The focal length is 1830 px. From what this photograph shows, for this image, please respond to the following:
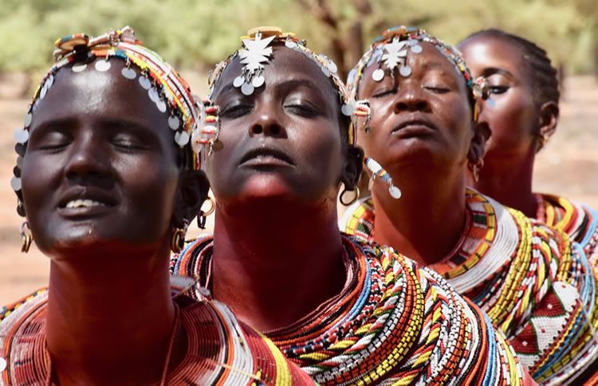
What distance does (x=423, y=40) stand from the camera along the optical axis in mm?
7789

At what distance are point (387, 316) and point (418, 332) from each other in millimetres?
134

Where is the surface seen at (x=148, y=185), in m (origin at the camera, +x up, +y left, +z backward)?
(0.02, 0.35, -4.29)

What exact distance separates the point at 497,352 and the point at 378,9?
2528 centimetres

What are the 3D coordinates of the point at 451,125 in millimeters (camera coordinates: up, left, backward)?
(274, -622, -7437)

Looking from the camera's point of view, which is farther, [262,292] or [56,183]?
[262,292]

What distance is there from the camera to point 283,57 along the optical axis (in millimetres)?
6027

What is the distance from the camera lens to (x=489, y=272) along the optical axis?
740cm

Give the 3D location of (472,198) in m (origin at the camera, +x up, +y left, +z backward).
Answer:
(-0.02, -0.78, -8.21)

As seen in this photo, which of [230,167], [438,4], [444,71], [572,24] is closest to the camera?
[230,167]

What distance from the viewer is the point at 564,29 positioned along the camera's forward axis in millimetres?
43531

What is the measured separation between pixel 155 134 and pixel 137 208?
0.25 metres

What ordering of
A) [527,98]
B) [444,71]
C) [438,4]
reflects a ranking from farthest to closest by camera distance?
[438,4]
[527,98]
[444,71]

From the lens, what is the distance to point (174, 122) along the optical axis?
455 centimetres

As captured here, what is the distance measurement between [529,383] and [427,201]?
1666 mm

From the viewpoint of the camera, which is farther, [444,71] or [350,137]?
[444,71]

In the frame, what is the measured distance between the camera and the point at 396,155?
7293 millimetres

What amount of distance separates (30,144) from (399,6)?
2801cm

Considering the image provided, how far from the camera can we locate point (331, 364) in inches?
220

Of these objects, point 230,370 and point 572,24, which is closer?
point 230,370

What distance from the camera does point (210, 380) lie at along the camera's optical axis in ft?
14.6

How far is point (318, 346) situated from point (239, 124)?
2.55ft

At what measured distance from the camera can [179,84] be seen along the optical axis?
15.4 feet
